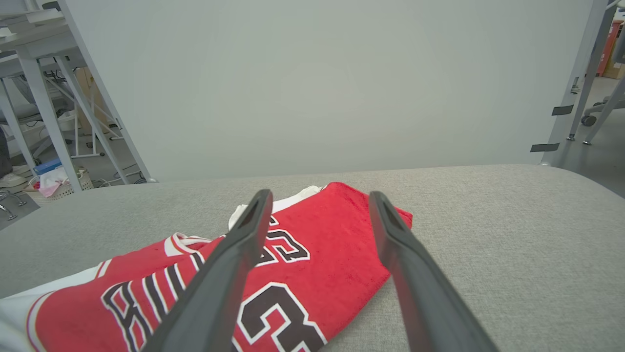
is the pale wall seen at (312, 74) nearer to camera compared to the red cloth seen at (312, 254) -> no
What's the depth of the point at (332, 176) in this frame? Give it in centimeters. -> About 43.8 cm.
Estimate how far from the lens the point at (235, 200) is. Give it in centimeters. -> The point at (235, 200) sits about 38.3 cm away.
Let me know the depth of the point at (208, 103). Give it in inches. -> It's about 25.4 in away.
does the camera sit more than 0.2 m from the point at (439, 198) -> yes
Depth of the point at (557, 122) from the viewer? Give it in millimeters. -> The camera is 537 mm from the point at (557, 122).
